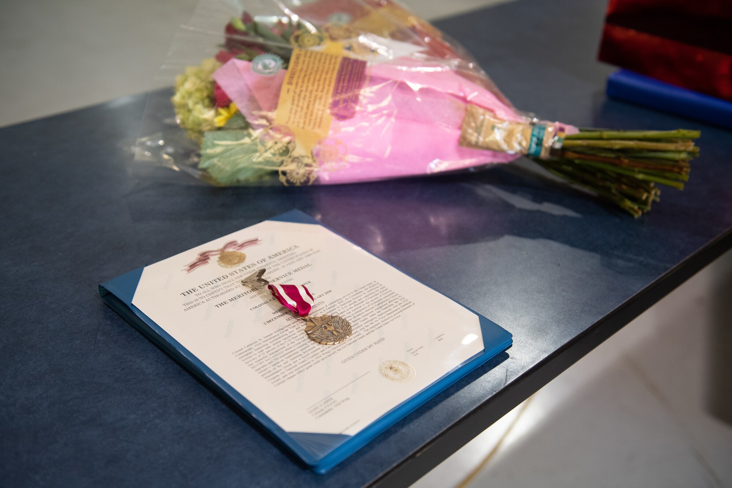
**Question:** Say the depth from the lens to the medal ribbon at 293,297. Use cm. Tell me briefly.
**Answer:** The medal ribbon at 293,297 sits 80.7 cm from the camera.

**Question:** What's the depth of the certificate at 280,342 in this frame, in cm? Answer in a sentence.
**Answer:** Looking through the camera, the certificate at 280,342 is about 77.3 cm away.

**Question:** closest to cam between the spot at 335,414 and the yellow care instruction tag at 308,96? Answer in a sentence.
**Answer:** Comparing the spot at 335,414 and the yellow care instruction tag at 308,96, the smaller distance from the camera belongs to the spot at 335,414.

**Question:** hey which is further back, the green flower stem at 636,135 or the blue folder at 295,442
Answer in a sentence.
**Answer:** Comparing the blue folder at 295,442 and the green flower stem at 636,135, the more distant object is the green flower stem.

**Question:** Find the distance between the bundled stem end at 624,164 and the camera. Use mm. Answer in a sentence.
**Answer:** Along the camera's viewing axis, the bundled stem end at 624,164 is 990 mm out.

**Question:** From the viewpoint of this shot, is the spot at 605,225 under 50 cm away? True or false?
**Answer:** False.

